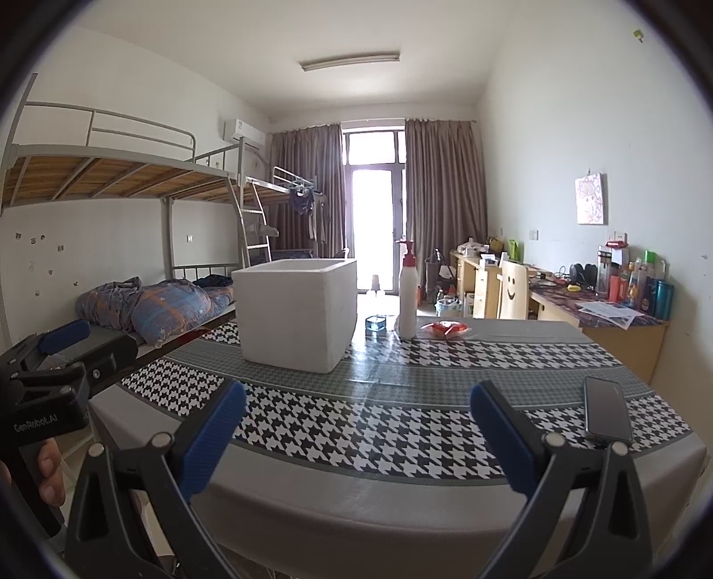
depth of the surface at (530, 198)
Around 199.7 centimeters
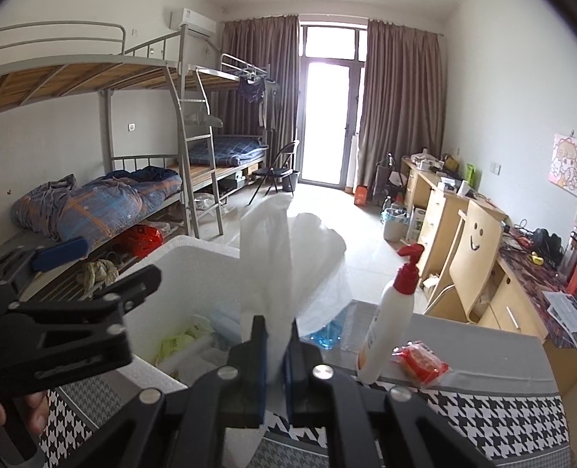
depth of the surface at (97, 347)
Around 7.3 centimeters
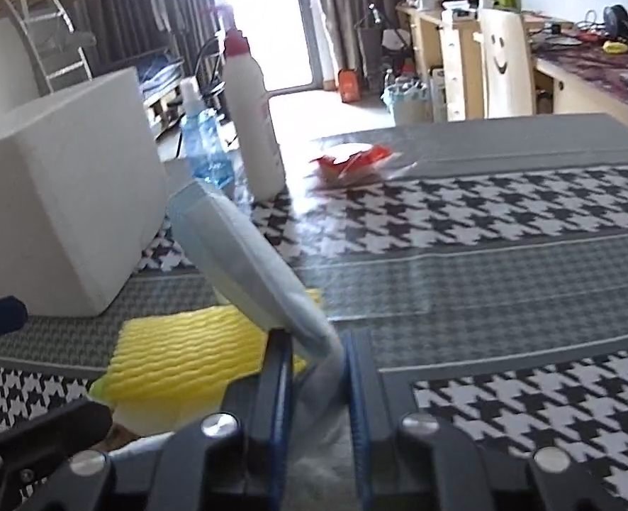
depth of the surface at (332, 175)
Around 43.9 centimeters
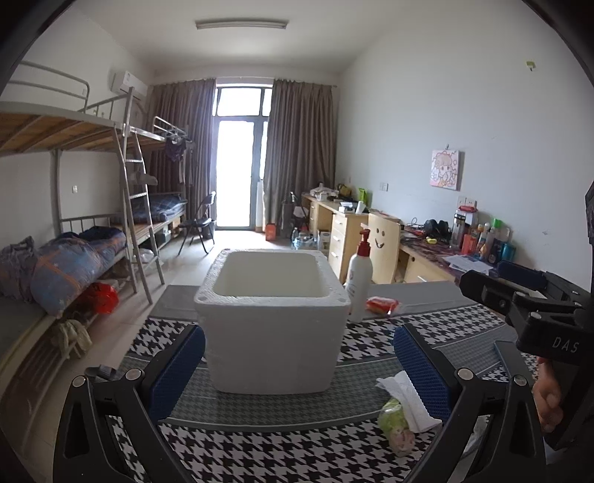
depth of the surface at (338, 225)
Around 210.6 centimeters
